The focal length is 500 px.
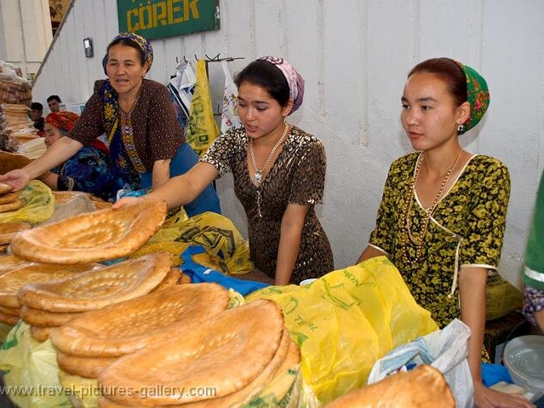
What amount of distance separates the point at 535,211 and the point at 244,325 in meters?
0.66

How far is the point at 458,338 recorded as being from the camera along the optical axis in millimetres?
1083

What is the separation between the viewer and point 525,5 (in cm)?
243

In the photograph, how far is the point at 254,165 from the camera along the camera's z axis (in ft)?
7.68

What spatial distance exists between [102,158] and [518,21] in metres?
2.67

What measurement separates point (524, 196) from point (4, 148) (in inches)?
238

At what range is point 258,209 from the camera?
7.85 feet

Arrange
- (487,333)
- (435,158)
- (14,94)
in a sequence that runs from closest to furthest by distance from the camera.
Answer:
(435,158) < (487,333) < (14,94)

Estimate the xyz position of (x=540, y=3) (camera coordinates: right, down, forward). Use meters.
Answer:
(1.28, -0.96, 2.37)

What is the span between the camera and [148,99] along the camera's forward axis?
291 cm

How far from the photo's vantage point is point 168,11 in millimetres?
5058

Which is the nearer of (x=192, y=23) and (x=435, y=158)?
(x=435, y=158)

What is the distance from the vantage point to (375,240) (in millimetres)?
2054

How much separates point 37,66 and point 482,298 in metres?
12.2

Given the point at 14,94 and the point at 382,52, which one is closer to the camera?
the point at 382,52

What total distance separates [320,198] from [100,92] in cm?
161

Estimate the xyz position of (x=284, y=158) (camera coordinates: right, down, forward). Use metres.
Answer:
(0.06, -0.21, 2.26)

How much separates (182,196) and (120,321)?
1084 mm

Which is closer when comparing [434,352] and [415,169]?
[434,352]

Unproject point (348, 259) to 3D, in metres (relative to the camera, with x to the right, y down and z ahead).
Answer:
(0.57, 0.41, 3.71)

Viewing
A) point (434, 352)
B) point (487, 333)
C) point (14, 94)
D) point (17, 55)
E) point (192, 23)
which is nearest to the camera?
point (434, 352)

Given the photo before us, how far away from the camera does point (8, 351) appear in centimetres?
128

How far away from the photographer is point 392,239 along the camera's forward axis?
2006 millimetres
